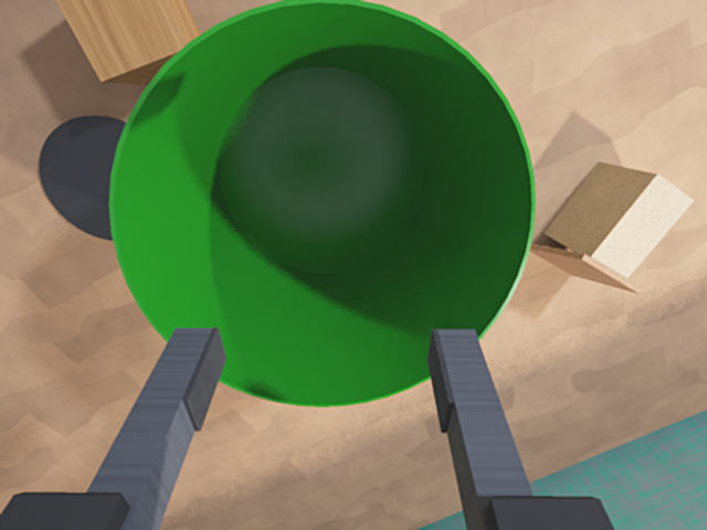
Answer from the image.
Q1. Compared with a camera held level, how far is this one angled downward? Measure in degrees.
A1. 67°

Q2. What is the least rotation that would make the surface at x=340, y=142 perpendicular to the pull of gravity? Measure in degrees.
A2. 0°

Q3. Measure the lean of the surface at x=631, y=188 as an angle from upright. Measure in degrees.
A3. 0°

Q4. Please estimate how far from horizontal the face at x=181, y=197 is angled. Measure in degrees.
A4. 87°

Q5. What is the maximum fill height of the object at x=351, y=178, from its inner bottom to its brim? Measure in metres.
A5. 0.167 m

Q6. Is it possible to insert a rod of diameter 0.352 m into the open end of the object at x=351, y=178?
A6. nope

